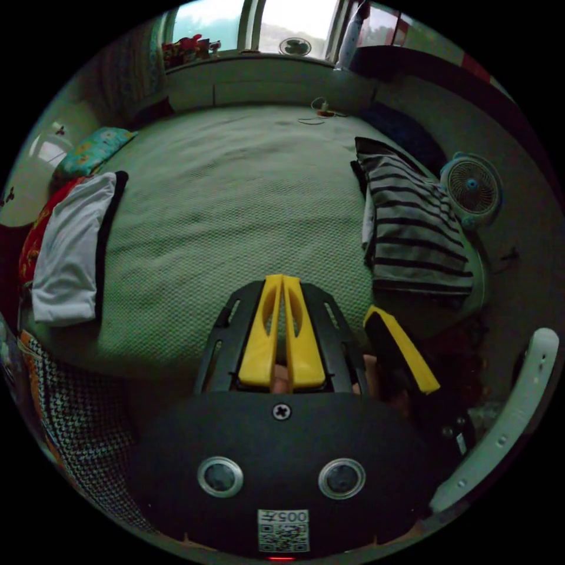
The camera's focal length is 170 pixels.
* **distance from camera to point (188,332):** 0.25 metres
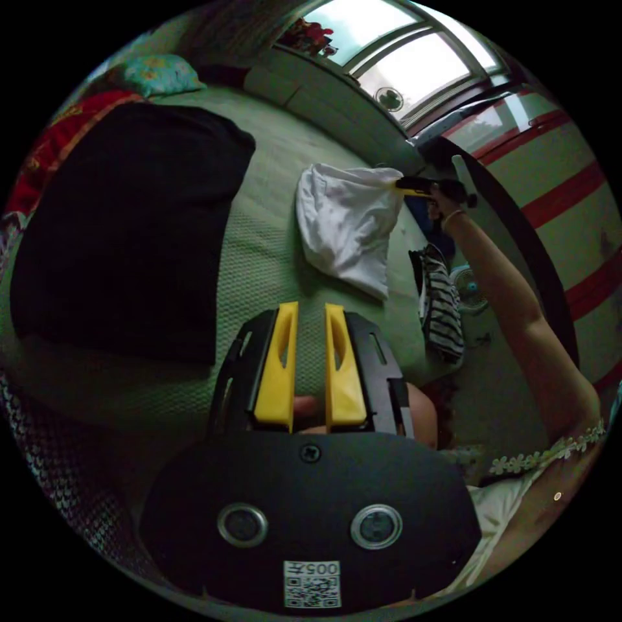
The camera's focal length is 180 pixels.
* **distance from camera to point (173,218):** 0.15 metres
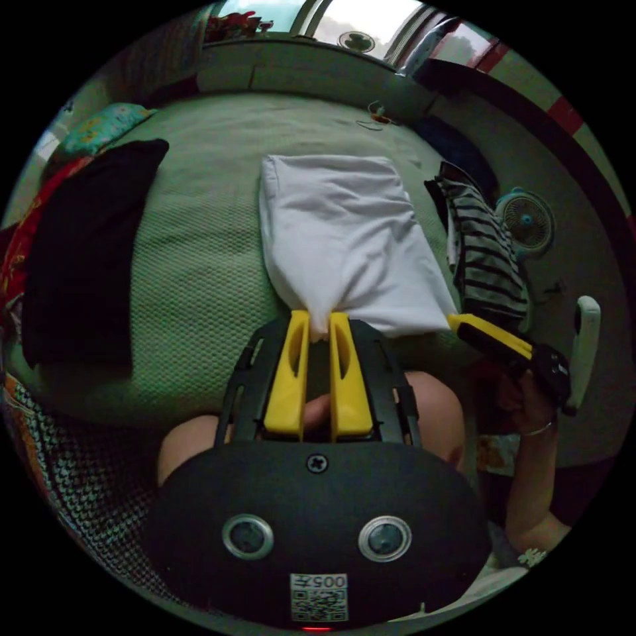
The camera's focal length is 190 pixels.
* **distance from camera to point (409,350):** 0.29 metres
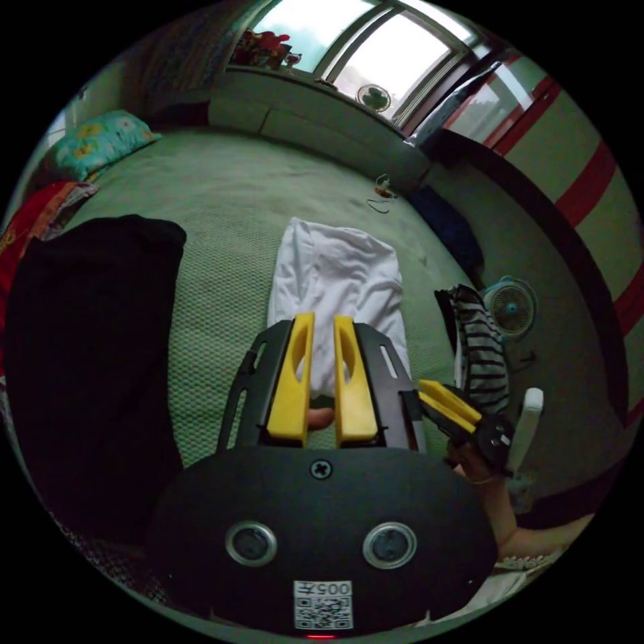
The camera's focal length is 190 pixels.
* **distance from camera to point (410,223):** 1.02 metres
